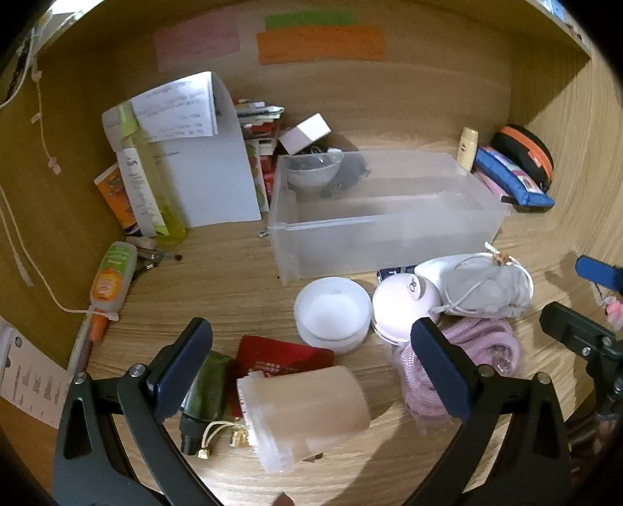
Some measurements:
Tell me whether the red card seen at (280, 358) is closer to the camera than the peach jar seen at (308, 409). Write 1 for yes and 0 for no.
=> 0
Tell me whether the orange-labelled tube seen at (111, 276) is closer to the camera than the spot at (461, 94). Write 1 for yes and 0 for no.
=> 1
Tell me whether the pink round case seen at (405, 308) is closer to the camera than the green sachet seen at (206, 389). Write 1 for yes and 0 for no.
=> 0
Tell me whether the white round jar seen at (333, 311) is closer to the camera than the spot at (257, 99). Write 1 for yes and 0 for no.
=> 1
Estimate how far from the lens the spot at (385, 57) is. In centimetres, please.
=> 29.1 cm.
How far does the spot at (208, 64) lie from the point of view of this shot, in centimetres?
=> 27.5 cm.
